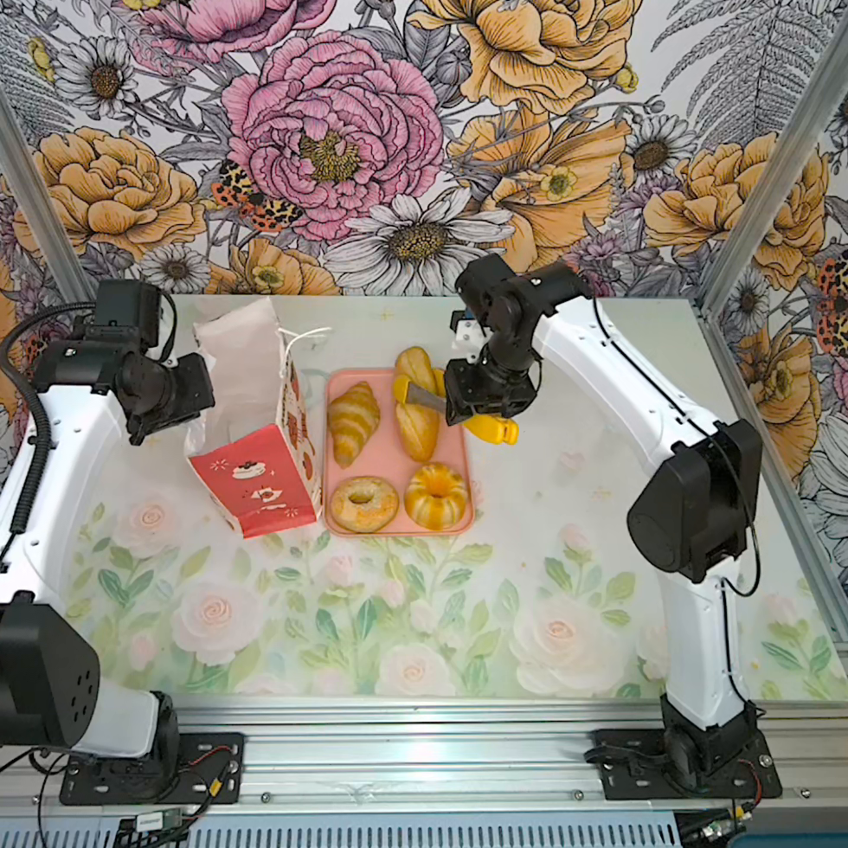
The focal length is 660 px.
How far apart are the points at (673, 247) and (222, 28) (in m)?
0.84
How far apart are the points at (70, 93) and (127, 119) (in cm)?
8.3
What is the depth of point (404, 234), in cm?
116.2
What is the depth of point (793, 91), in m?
0.97
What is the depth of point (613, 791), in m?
0.74
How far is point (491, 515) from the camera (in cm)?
95.8
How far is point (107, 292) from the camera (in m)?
0.63
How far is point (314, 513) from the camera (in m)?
0.95
